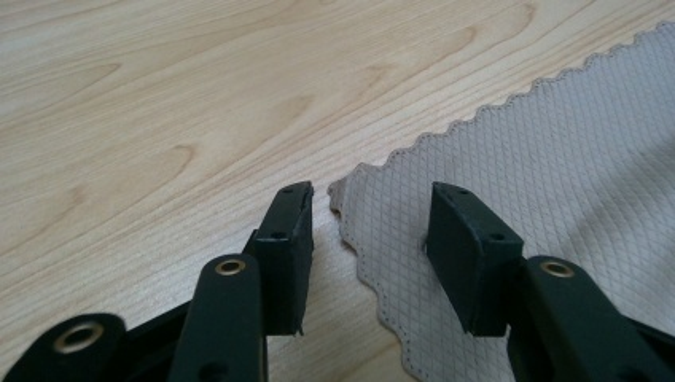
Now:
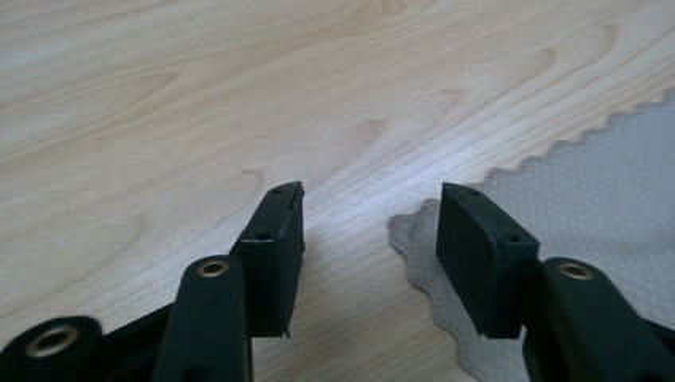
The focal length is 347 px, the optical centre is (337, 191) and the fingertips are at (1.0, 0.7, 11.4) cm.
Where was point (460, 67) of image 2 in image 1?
[387, 46]
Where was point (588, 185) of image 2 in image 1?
[511, 144]
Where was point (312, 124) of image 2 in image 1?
[244, 103]
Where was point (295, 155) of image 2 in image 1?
[225, 130]
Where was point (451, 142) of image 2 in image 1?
[374, 111]
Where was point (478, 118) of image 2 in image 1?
[401, 90]
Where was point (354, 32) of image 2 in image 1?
[290, 21]
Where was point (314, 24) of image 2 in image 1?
[253, 15]
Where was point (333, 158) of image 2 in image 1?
[261, 131]
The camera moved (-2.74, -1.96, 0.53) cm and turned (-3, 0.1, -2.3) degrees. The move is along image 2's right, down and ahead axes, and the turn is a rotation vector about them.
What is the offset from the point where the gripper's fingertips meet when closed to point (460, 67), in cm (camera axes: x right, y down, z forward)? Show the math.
Same point in image 1: (387, 46)
Lens distortion: small
Without the rotation = (387, 46) rotated by (3, -0.1, 2.3) degrees = (394, 26)
Parallax in x = 394 − 460 = -66 px
Pixels from centre = 394 − 337 = 57 px
Depth = (focal length × move right − pixels from centre × move ahead) / parallax = (347 × (-2.74) − 57 × 0.53) / (-66) = (-950.78 − 30.21) / (-66) = -980.99 / (-66) = 14.9 cm
Right of the camera = (x − centre x) × depth / focal length = (460 − 337) × 14.9 / 347 = 5.3 cm
Down from the camera = (y − centre y) × depth / focal length = (67 − 191) × 14.9 / 347 = -5.3 cm
Offset = (right, down, depth) − fingertips = (5.3, -5.3, 14.9) − (1.0, 0.7, 11.4) = (4.3, -6.0, 3.5) cm
Is that point where the fingertips would close? no
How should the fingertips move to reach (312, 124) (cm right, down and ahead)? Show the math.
Same point in image 1: (244, 103)
Lens distortion: small
Without the rotation = (244, 103) rotated by (3, -0.1, 2.3) degrees = (246, 80)
Parallax in x = 246 − 312 = -66 px
Pixels from centre = 246 − 337 = -91 px
Depth = (focal length × move right − pixels from centre × move ahead) / parallax = (347 × (-2.74) − (-91) × 0.53) / (-66) = (-950.78 − (-48.23)) / (-66) = -902.55 / (-66) = 13.7 cm
Right of the camera = (x − centre x) × depth / focal length = (312 − 337) × 13.7 / 347 = -1.0 cm
Down from the camera = (y − centre y) × depth / focal length = (124 − 191) × 13.7 / 347 = -2.6 cm
Offset = (right, down, depth) − fingertips = (-1.0, -2.6, 13.7) − (1.0, 0.7, 11.4) = (-2.0, -3.3, 2.3) cm
Is that point where the fingertips would close? no
